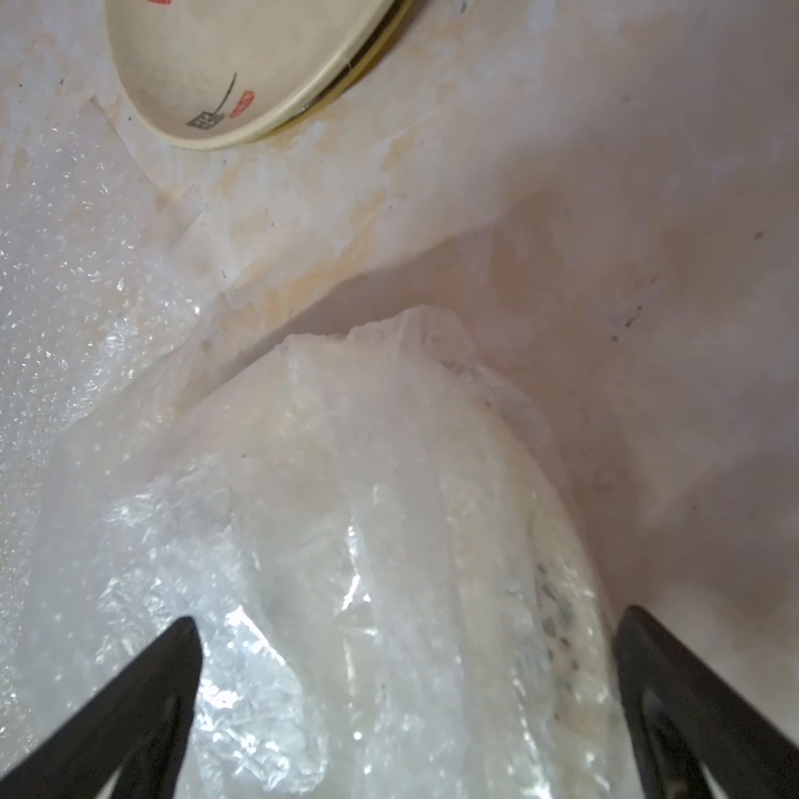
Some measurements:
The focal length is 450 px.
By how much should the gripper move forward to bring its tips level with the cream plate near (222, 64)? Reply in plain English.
The along-axis distance from the fingertips to the cream plate near (222, 64) works out to 13.0 centimetres.
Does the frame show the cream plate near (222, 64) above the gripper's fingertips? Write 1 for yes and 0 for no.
1.
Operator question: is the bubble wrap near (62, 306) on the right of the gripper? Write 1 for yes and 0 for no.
0
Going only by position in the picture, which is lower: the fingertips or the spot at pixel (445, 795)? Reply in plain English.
The spot at pixel (445, 795) is lower in the picture.
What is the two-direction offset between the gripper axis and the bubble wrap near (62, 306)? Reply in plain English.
In the gripper's own frame, pointing the fingers straight at the bubble wrap near (62, 306) calls for a shift of 17.7 centimetres left and 2.1 centimetres up.
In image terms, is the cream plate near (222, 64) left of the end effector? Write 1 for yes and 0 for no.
1
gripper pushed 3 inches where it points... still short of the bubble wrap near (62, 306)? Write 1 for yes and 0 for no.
1
